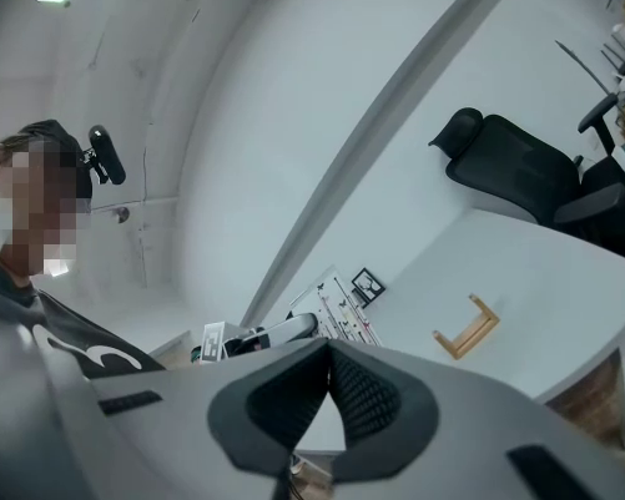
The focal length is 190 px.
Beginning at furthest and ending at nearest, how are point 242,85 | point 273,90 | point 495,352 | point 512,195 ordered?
point 242,85 > point 273,90 > point 512,195 > point 495,352

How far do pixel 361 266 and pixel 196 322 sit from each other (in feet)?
9.202

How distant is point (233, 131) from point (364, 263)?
4.743 ft

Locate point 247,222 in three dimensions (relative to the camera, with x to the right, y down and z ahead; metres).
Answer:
(-0.521, -0.218, 1.492)

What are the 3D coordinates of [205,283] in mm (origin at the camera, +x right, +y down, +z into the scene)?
(-1325, 409, 2199)

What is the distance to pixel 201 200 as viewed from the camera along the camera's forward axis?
1.803 meters

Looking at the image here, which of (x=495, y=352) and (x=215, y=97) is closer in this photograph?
(x=495, y=352)

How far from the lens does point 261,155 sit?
1.259 m

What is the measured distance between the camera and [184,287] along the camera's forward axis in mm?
2694

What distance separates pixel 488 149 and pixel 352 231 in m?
0.874

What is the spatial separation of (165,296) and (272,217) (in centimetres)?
278.7

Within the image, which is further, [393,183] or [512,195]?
[393,183]

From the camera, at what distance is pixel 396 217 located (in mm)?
1017

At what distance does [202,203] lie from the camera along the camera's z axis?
5.909 ft

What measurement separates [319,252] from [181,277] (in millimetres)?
2461

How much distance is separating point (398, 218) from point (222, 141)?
60.81 inches

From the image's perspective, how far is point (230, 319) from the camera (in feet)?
6.869

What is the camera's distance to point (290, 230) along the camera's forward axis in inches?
50.28

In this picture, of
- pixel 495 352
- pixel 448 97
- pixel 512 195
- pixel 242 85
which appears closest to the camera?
pixel 495 352

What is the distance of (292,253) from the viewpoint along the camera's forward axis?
150.4 centimetres

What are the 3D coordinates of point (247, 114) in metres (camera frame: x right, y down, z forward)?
(-0.516, -1.020, 1.237)

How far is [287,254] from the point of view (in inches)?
59.73

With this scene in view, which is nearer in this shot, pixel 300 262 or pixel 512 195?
pixel 512 195
